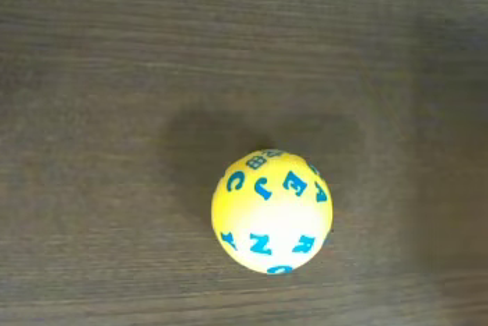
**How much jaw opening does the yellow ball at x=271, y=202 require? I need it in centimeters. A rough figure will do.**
6 cm

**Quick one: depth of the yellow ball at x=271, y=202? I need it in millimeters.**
220 mm

